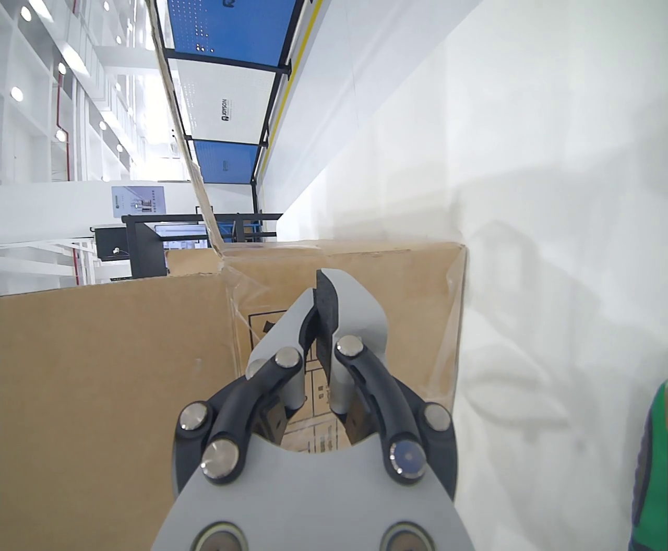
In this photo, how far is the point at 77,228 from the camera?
274.5cm

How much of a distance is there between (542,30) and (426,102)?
8.7 cm

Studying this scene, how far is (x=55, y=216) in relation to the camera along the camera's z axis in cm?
265.5

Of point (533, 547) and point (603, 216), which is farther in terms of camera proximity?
point (533, 547)

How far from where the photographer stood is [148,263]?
0.841 m

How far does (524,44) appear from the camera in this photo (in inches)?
4.80

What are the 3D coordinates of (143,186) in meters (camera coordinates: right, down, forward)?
(-2.216, -1.064, 2.872)

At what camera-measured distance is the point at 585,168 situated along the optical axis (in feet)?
0.363

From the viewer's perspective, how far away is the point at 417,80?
0.196 meters

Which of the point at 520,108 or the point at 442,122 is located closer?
the point at 520,108

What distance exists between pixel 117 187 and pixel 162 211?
53.6 cm

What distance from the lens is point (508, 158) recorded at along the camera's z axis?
0.470 feet

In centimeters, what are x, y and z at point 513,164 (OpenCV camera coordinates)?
(10.6, -6.5, 14.1)

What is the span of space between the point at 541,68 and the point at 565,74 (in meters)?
0.014

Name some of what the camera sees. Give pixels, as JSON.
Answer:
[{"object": "brown wall", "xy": [104, 391]}]

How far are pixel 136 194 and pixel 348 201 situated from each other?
3541 millimetres

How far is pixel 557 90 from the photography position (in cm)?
11.4
